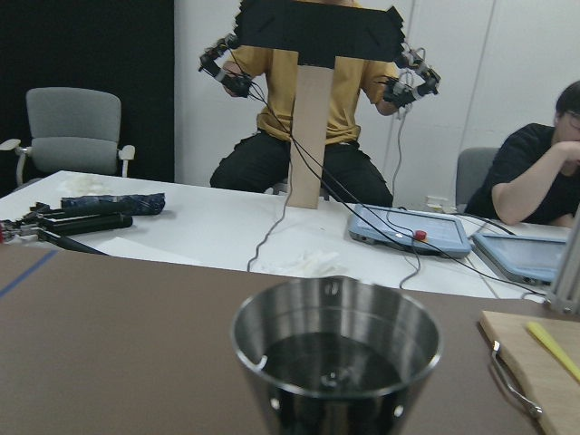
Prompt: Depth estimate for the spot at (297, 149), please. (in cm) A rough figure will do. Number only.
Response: 118

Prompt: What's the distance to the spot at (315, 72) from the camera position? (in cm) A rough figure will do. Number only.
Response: 111

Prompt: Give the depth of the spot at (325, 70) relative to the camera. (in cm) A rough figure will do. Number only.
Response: 111

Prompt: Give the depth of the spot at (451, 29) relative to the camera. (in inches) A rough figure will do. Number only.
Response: 88

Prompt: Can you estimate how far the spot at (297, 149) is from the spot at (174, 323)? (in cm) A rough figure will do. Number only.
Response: 76

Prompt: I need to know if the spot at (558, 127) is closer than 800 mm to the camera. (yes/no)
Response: No.

